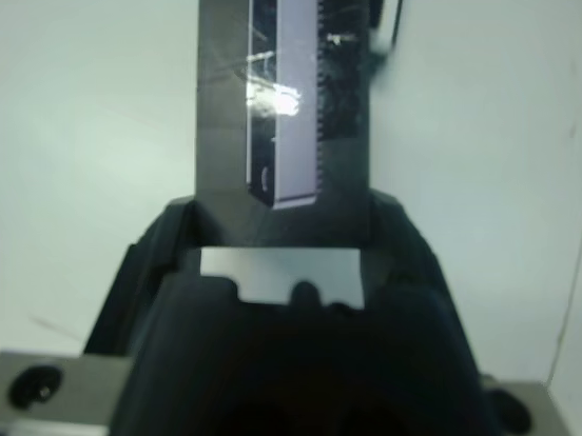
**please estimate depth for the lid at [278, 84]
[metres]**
0.097

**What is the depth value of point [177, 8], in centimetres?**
16.4

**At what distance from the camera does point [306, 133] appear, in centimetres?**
9.6

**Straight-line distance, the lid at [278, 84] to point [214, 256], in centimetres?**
8.5

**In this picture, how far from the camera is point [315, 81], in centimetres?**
9.7

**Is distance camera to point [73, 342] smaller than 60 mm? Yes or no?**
No

